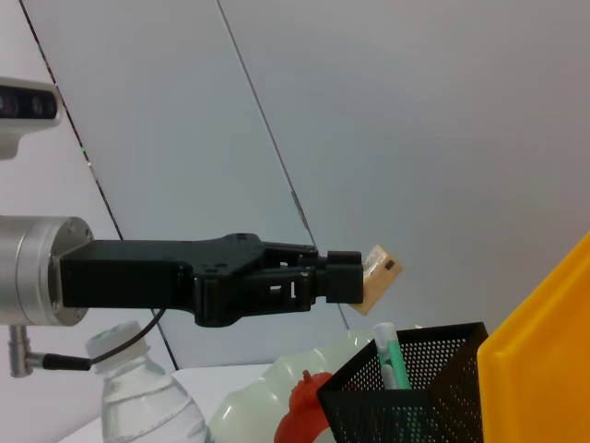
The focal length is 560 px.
Give the depth of point x=360, y=163 relative to the camera.
[1] 21 centimetres
[2] 97 centimetres
[3] 58 centimetres
[4] 35 centimetres

[3]

At what distance from the camera does the glue located at x=392, y=354 appear?
[1] 139 centimetres
[2] 68 centimetres
[3] 34 centimetres
[4] 17 centimetres

[3]

Give me the depth of point x=468, y=121.
[1] 6 centimetres
[2] 25 centimetres
[3] 50 centimetres
[4] 12 centimetres

[3]

Tell me the distance from the camera to point x=522, y=65.
[1] 97 centimetres
[2] 45 centimetres

[2]

Point x=432, y=245 and point x=67, y=17: which is further from the camera?
[1] point x=67, y=17
[2] point x=432, y=245

[1]

I need to know: is point x=288, y=405 nearer the camera than point x=35, y=208 is?
[1] Yes
[2] No

[1]

